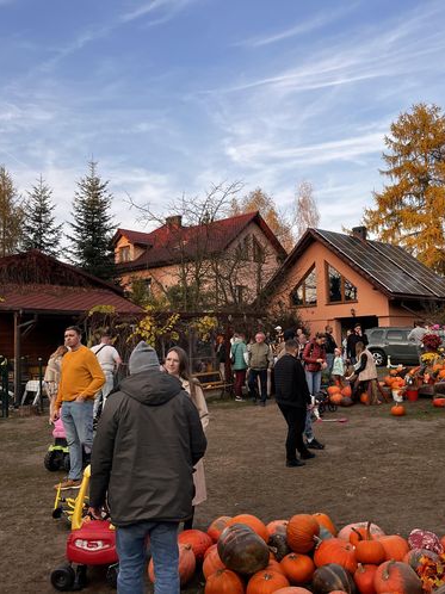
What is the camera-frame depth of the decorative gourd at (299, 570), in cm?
427.7
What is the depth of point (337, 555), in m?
4.301
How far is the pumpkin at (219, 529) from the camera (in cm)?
491.0
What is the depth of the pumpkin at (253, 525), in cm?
469.1
